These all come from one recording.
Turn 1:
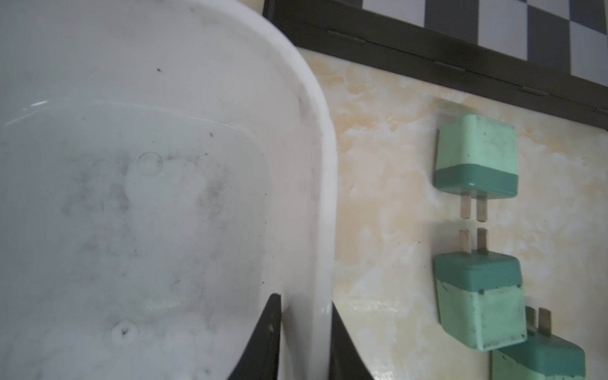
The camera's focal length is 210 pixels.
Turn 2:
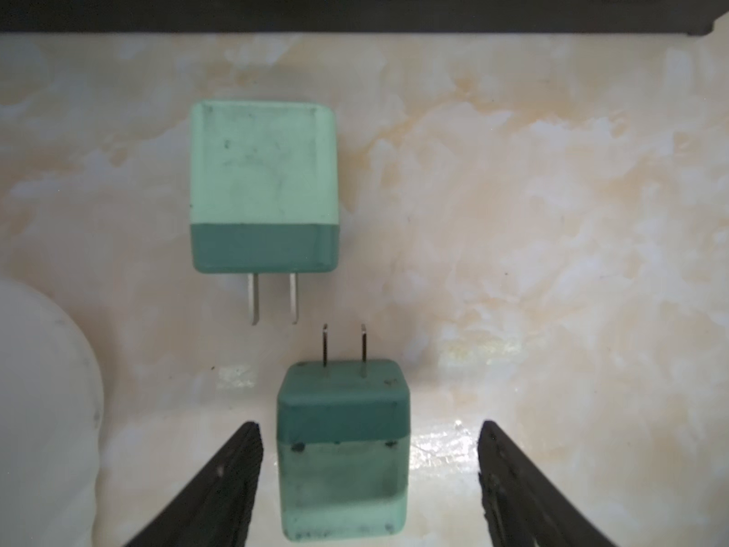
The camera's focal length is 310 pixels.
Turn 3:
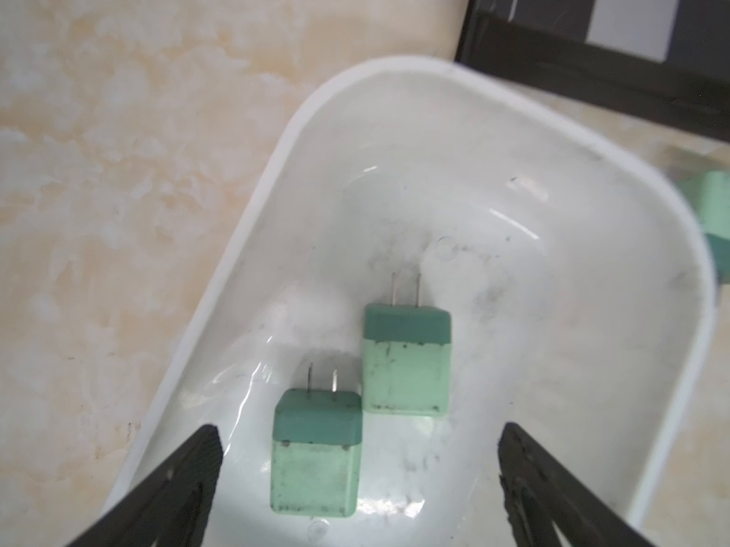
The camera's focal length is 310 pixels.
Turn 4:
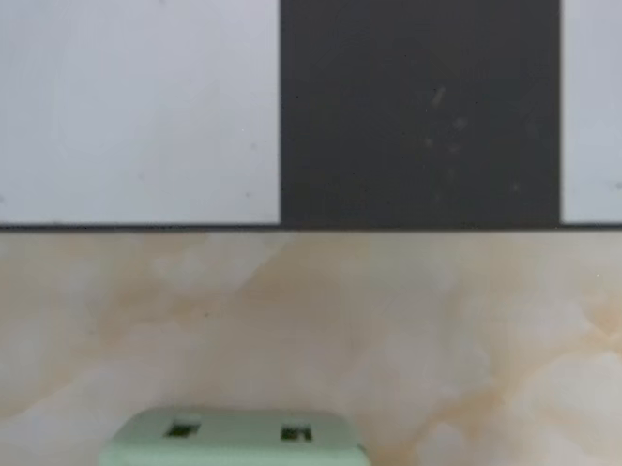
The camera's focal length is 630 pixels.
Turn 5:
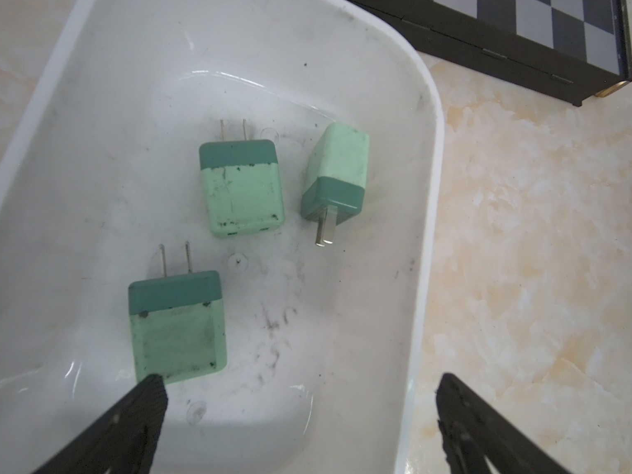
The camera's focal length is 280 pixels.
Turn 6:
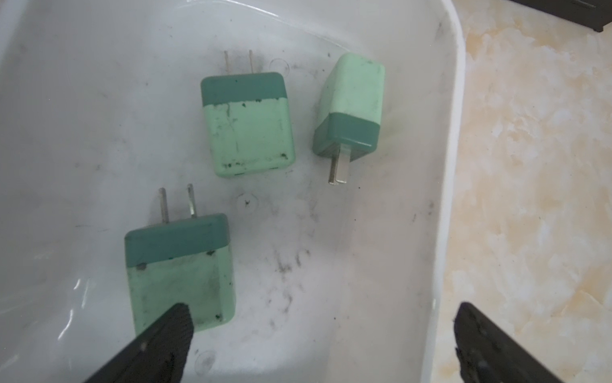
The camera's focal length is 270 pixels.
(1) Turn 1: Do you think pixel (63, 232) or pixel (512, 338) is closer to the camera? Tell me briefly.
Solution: Should be pixel (63, 232).
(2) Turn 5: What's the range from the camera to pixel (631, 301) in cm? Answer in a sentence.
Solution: It's about 25.8 cm away.
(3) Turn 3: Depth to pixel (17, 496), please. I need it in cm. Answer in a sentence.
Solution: It's roughly 16.6 cm from the lens.
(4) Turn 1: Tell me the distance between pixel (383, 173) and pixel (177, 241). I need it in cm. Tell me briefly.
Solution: Roughly 12.8 cm in a straight line.
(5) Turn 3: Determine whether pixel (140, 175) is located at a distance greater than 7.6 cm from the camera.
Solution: Yes
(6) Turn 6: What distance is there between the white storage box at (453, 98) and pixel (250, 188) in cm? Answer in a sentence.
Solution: They're about 11.1 cm apart.
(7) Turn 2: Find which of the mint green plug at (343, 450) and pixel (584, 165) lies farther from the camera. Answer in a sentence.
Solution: I'd go with pixel (584, 165).
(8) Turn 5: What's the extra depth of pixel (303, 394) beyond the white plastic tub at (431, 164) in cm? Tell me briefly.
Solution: Estimated 3.0 cm.
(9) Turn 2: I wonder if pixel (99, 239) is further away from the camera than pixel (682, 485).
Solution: No
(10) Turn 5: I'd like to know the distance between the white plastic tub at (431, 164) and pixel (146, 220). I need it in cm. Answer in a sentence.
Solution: My estimate is 15.2 cm.
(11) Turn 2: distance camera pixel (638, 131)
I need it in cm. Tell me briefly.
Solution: Depth: 11.4 cm.
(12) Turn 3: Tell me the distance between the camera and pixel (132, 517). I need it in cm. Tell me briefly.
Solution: Maybe 6.2 cm.
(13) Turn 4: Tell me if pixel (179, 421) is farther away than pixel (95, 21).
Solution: Yes
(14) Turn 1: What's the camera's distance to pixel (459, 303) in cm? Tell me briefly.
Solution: Somewhere near 12.6 cm.
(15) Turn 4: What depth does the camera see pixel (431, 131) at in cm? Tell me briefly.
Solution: 7.7 cm.
